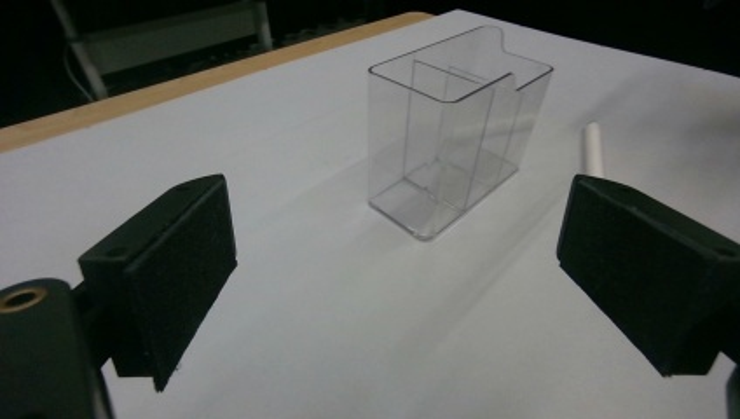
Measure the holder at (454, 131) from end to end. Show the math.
Physical size ~ 12.9 cm
Endpoints: (460, 34), (460, 215)
Apparent size = 215 - 34 = 181 px
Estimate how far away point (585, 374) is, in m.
0.189
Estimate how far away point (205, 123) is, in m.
0.377
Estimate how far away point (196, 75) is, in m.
0.510
